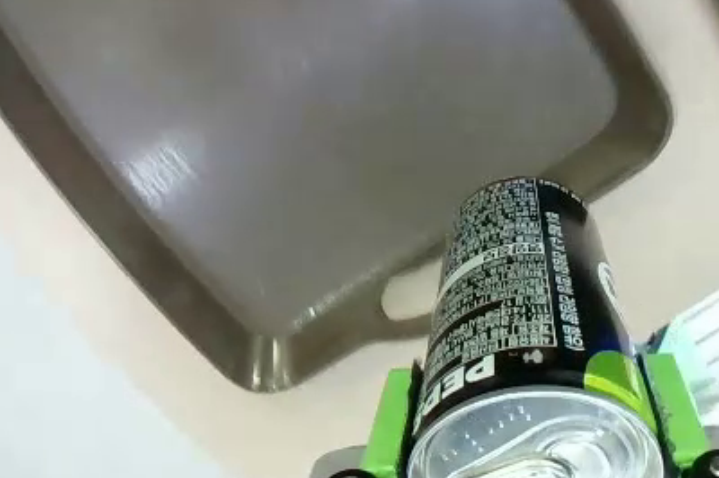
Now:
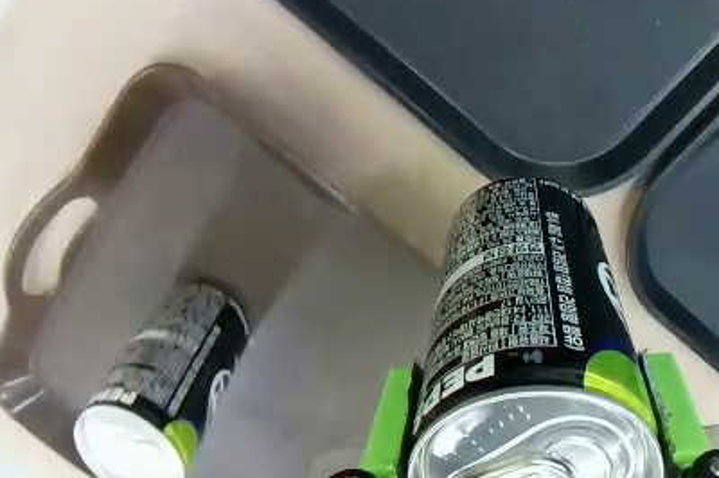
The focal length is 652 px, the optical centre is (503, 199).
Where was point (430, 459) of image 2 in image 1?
moved
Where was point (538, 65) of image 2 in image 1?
out of view
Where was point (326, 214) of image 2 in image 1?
out of view
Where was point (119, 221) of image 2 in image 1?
out of view
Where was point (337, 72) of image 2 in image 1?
out of view
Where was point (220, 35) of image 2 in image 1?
out of view
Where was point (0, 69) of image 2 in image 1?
out of view
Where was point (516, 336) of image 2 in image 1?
moved
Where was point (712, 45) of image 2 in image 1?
out of view
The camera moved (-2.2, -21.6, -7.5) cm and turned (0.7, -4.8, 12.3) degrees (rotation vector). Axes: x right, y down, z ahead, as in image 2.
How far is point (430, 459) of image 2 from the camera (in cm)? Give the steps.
Same point in image 1: it moved, so can't triangulate
Depth by eye ≈ 11.4 cm
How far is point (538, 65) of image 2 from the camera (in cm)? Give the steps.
Same point in image 1: out of view, so can't triangulate
Depth by eye ≈ 29.8 cm
